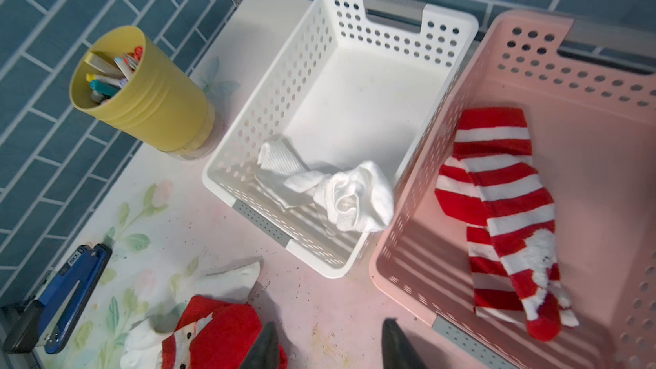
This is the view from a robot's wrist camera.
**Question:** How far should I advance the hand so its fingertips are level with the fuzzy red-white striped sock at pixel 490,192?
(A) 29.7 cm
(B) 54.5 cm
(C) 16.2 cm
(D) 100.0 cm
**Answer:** C

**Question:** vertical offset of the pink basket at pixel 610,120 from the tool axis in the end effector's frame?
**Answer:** up 1.3 cm

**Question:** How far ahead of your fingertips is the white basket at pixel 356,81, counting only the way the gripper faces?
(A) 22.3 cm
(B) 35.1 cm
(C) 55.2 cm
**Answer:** B

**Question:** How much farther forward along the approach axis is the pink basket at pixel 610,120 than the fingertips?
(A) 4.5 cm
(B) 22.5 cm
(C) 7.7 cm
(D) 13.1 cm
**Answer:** B

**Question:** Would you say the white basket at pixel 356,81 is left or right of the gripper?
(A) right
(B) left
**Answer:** A

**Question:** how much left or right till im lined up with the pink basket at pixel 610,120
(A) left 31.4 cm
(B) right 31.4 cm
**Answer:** B

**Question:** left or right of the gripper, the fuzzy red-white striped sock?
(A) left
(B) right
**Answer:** B

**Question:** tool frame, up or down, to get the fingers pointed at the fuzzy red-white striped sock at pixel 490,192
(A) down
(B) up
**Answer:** A

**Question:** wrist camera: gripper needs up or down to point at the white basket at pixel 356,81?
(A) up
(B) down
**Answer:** A

